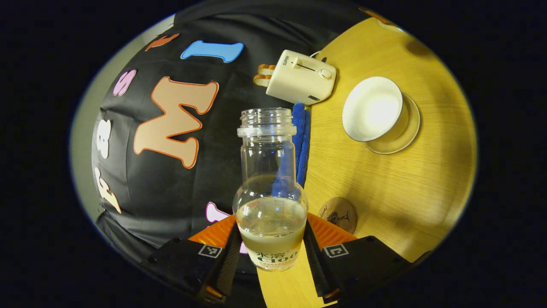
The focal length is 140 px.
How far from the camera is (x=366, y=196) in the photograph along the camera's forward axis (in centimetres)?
15.3

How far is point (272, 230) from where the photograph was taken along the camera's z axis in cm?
8.6

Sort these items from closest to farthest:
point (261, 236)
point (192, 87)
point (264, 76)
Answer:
point (261, 236)
point (264, 76)
point (192, 87)

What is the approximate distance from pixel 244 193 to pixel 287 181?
32mm

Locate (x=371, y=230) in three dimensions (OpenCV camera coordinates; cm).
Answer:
(13.0, 11.0, 11.9)

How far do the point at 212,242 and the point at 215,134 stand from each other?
17.48 inches

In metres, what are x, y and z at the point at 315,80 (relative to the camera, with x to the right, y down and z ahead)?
(0.096, -0.197, 0.254)

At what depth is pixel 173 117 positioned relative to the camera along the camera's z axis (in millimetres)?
398

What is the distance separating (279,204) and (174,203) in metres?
0.600

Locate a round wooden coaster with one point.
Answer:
(339, 214)

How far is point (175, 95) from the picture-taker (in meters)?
0.383

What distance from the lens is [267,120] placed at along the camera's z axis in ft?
0.270

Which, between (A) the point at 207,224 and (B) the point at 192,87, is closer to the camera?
(B) the point at 192,87

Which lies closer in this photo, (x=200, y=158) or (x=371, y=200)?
(x=371, y=200)

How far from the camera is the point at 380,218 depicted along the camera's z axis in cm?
11.5

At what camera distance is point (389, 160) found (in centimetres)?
13.4

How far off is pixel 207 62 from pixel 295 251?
0.688 meters

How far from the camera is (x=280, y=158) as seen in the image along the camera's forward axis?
87mm

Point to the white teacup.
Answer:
(372, 109)
